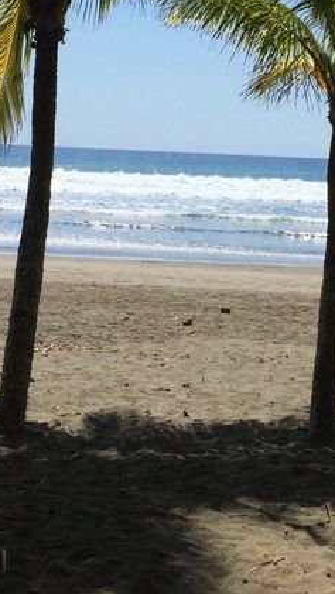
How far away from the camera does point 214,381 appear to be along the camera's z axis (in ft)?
31.0

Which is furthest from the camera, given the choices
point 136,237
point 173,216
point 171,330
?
point 173,216

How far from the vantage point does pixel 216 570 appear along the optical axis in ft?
15.2

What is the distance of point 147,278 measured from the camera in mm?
17671

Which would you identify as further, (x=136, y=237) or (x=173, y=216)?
(x=173, y=216)

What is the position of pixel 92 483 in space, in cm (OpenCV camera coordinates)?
(-40, 101, 601)

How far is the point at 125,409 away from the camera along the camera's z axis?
26.5 ft

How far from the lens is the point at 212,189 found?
166 ft

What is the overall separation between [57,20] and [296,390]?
396 centimetres

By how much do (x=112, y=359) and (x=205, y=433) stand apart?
9.80ft

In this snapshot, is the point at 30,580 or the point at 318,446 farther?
the point at 318,446

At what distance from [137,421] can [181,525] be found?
2522 mm

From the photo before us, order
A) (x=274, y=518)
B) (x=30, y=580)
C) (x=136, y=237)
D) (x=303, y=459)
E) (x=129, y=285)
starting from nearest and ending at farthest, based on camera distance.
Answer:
(x=30, y=580)
(x=274, y=518)
(x=303, y=459)
(x=129, y=285)
(x=136, y=237)

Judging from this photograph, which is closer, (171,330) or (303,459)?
(303,459)

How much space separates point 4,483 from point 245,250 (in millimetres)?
19347

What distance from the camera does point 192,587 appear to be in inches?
175

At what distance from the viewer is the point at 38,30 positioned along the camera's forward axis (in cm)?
675

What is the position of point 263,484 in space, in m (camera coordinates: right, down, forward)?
(0.54, 1.05, 6.13)

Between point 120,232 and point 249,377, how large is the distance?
60.5ft

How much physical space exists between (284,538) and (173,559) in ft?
2.12

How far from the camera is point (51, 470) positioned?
623 cm

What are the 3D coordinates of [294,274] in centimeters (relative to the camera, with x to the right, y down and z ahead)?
(233, -41, 1965)

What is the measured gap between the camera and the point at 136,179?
190ft
